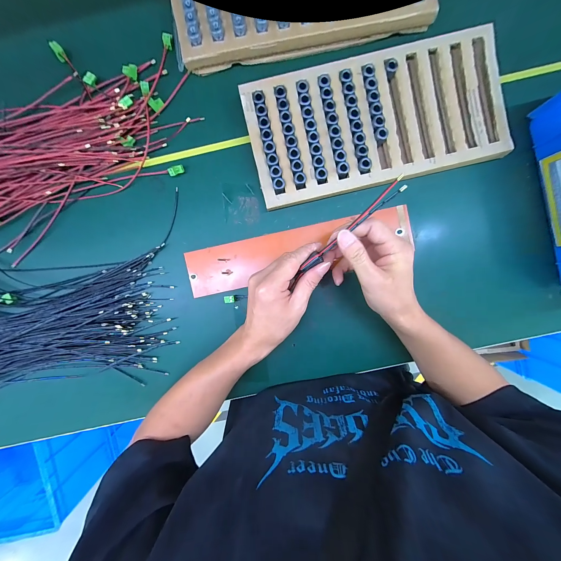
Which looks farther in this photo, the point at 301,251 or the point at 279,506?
the point at 301,251

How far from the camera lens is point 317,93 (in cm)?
33.4

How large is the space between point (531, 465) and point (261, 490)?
0.243 meters

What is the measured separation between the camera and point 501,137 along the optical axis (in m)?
0.341

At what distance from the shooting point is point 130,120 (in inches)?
13.83

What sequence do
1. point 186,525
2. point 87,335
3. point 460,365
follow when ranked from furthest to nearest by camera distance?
1. point 87,335
2. point 460,365
3. point 186,525

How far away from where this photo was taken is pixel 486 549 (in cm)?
15.8

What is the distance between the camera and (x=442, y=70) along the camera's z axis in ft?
1.102

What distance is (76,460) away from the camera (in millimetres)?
764

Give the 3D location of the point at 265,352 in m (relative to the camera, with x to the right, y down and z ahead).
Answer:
(-0.019, 0.093, 0.305)

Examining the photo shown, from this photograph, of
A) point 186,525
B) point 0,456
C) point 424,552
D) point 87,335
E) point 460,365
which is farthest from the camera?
point 0,456

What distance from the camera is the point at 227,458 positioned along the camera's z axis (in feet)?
0.851

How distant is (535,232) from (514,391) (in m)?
0.245

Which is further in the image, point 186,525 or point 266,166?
point 266,166

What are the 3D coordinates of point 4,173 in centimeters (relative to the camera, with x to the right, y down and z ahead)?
(-39.6, -15.3, 33.9)

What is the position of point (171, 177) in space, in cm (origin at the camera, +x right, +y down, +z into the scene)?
(-17.0, -16.1, 36.9)

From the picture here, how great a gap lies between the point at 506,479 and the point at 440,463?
0.049 metres

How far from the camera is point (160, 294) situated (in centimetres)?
37.8

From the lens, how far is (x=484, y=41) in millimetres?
331

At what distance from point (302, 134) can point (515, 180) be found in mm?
336

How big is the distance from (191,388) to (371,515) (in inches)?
9.17

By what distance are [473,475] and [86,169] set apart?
59.4 centimetres

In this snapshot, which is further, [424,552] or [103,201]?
[103,201]
